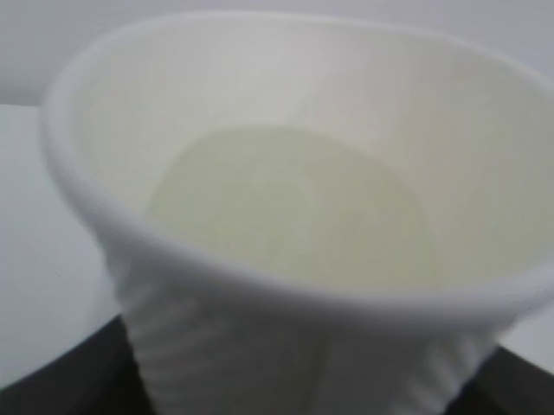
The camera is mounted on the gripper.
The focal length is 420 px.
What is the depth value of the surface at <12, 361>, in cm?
Its depth is about 15.8cm.
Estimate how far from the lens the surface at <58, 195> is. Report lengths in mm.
Around 230mm.
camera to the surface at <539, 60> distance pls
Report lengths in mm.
The surface at <539, 60> sits about 319mm away.
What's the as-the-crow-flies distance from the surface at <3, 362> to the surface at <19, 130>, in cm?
It's about 16.5cm.
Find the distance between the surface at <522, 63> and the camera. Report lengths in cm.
Around 31.9cm.
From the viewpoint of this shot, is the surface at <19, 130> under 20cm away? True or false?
false
